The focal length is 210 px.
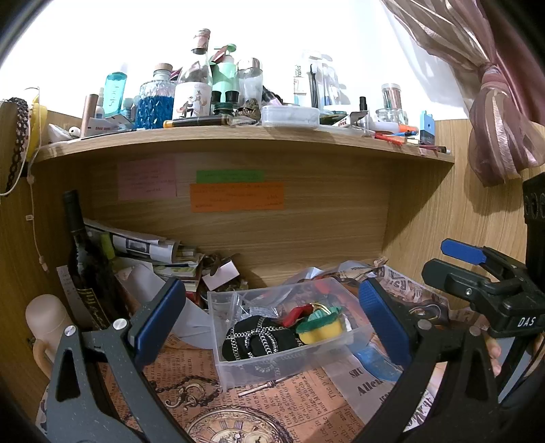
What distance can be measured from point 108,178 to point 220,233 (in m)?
0.299

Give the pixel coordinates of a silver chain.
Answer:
(273, 344)

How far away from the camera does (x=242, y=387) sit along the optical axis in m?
0.230

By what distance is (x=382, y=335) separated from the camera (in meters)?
0.074

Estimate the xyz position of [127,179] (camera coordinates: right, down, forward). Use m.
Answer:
(-0.320, -0.091, 0.373)

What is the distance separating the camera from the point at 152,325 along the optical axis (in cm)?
7.0

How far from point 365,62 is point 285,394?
2.573ft

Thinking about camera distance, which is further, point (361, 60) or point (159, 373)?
point (361, 60)

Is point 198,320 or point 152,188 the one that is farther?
point 152,188

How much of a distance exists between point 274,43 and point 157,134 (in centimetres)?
41.4

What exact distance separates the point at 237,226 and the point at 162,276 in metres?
0.202

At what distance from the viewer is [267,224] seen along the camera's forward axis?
47.9 cm

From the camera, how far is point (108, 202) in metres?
0.371

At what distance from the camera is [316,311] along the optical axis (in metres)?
0.321

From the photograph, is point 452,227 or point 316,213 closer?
point 452,227

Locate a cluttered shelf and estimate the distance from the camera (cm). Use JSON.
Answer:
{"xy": [238, 136], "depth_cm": 21.4}

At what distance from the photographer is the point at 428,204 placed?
1.291 feet

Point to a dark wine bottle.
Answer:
(85, 266)

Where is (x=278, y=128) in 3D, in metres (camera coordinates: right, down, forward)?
(0.007, -0.103, 0.218)

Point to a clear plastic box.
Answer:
(235, 368)

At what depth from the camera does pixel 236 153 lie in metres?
0.422
